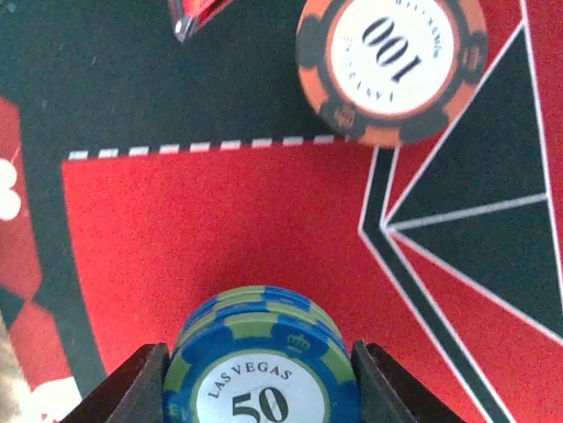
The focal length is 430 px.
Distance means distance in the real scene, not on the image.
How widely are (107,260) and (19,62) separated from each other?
53 mm

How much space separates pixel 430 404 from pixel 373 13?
0.244 ft

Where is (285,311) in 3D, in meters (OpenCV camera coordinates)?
(0.001, 0.020, 0.084)

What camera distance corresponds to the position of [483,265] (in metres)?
0.11

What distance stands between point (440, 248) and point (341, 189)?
0.098 feet

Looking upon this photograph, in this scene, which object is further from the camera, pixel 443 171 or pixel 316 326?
pixel 443 171

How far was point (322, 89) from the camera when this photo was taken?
0.09 metres

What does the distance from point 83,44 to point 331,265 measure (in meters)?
0.08

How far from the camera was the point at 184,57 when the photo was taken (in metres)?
0.10

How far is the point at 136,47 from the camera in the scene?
0.10 metres

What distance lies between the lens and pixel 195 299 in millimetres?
110

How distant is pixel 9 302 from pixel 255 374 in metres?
0.07

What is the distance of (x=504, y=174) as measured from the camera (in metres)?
0.11

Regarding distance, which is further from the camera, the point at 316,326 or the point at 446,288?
the point at 446,288

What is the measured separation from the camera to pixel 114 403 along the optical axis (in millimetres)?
63

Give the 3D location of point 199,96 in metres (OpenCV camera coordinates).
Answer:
(-0.020, -0.028, 0.103)

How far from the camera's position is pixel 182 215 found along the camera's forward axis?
4.22 inches

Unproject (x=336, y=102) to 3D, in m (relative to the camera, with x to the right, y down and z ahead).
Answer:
(0.012, -0.023, 0.092)

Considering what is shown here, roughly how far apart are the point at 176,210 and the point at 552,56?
99 millimetres

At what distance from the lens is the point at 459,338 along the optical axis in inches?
4.54
